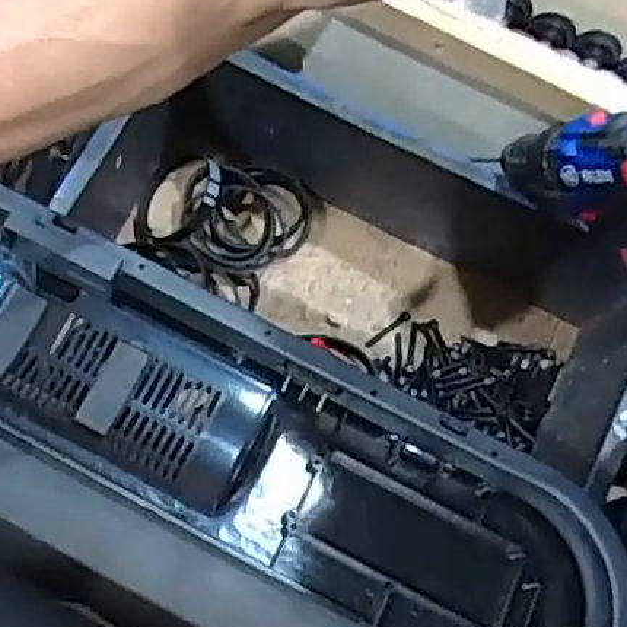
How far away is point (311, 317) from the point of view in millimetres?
838

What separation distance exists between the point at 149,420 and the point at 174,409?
1.6 cm

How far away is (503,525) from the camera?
49.5 cm

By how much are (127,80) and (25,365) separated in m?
0.204

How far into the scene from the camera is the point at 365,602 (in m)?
0.466

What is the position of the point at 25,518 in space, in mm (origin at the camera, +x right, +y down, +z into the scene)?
(-158, 113, 452)

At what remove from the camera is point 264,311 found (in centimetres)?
83.1

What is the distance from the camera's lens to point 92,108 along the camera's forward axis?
0.351 meters

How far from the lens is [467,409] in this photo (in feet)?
2.682

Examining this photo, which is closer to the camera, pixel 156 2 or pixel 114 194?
pixel 156 2

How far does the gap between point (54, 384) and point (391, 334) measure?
42.7 centimetres

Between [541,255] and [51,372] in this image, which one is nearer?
[51,372]

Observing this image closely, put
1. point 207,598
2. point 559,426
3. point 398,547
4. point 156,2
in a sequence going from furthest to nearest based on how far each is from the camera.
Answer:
point 559,426 → point 398,547 → point 207,598 → point 156,2

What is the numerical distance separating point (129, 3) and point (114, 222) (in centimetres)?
54.6

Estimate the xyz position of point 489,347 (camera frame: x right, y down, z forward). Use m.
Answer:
(0.163, 0.033, 0.856)

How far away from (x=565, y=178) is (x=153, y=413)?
357 millimetres

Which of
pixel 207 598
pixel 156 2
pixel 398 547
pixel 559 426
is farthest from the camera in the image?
pixel 559 426

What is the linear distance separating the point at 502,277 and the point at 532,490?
16.58 inches

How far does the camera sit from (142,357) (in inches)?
19.55

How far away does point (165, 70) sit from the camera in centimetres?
35.7

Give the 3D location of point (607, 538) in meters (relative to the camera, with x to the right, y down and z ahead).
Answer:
(0.147, 0.116, 0.466)

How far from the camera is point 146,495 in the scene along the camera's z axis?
1.519ft

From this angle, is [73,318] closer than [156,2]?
No
